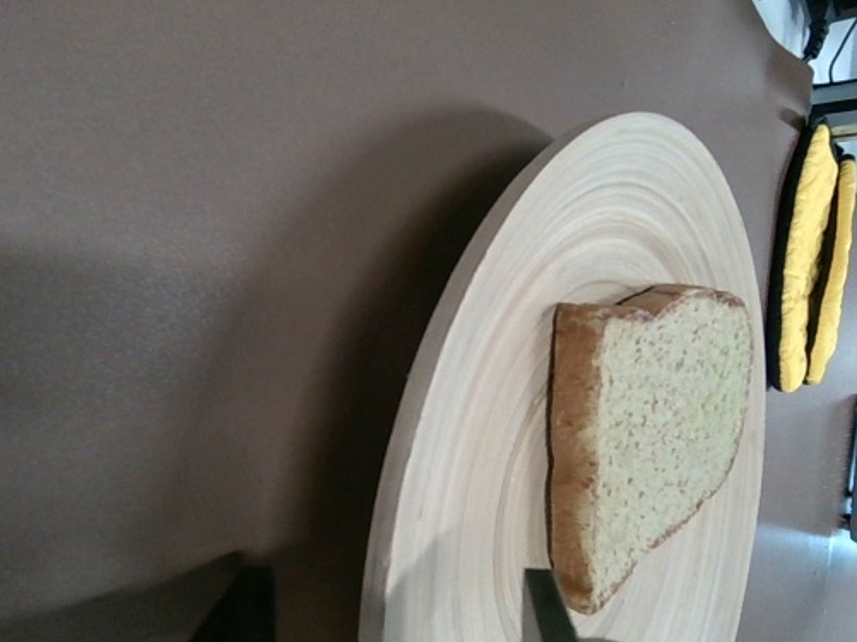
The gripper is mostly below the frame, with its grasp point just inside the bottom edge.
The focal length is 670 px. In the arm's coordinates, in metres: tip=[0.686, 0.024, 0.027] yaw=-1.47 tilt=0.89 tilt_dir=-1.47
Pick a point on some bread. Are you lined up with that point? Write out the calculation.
Bread: at (650, 374)
Spot straight below the gripper: (396, 624)
Gap right in the picture ≈ 0.140 m
Gap up in the picture ≈ 0.051 m
Picture right, in the arm's axes = (cos(yaw), sin(yaw)) = (cos(-1.47), sin(-1.47)) = (0.101, -0.995)
Picture up, in the arm's axes = (-sin(yaw), cos(yaw)) = (0.995, 0.101)
Move = gap right × picture right + gap up × picture up = 0.140 × (0.101, -0.995) + 0.051 × (0.995, 0.101) = (0.065, -0.134) m
New position = tip + move = (0.686, 0.024) + (0.065, -0.134) = (0.751, -0.110) m
Length of the move = √(0.065² + (-0.134)²) = 0.149 m
Lined up (within 0.02 m)? 0.149 ≥ 0.02, so no
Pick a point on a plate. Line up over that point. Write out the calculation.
Plate: at (625, 208)
Spot straight below the gripper: (396, 624)
Gap right in the picture ≈ 0.125 m
Gap up in the picture ≈ 0.115 m
Picture right, in the arm's axes = (cos(yaw), sin(yaw)) = (cos(-1.47), sin(-1.47)) = (0.101, -0.995)
Picture up, in the arm's axes = (-sin(yaw), cos(yaw)) = (0.995, 0.101)
Move = gap right × picture right + gap up × picture up = 0.125 × (0.101, -0.995) + 0.115 × (0.995, 0.101) = (0.127, -0.113) m
New position = tip + move = (0.686, 0.024) + (0.127, -0.113) = (0.813, -0.089) m
Length of the move = √(0.127² + (-0.113)²) = 0.170 m
Lined up before the move (within 0.02 m)? 0.170 ≥ 0.02, so no
